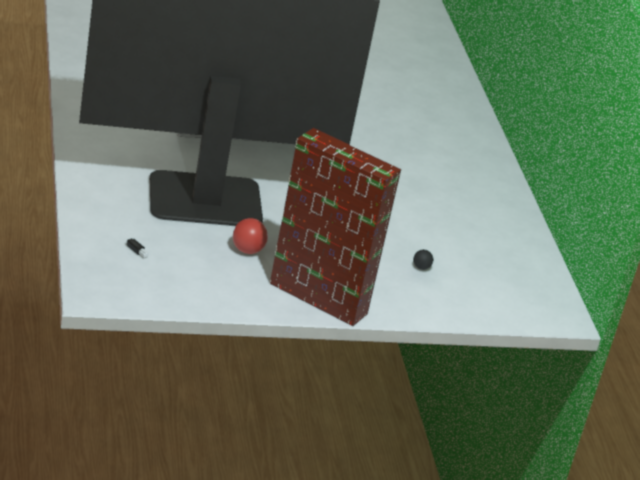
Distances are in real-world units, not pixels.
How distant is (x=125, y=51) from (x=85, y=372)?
4.232ft

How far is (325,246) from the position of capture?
9.957 feet

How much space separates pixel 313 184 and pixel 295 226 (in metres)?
0.10

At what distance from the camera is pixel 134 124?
10.586 feet

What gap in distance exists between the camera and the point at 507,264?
3338mm

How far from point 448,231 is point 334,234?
45.3cm

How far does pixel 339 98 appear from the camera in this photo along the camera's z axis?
10.626 feet

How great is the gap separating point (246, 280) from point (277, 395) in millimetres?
1172

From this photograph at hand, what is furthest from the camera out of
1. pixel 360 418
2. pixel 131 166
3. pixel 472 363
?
pixel 360 418

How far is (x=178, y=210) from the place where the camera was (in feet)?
10.76

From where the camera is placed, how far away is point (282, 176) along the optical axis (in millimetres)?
3468

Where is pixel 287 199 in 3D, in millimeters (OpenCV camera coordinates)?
(-58, -72, 3038)

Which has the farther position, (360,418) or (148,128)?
(360,418)

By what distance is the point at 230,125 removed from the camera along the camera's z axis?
3218 millimetres

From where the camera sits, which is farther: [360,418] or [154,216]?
[360,418]

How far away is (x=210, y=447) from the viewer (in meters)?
4.06

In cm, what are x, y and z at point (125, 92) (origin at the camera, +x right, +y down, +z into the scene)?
(-36.4, -27.6, 318.6)
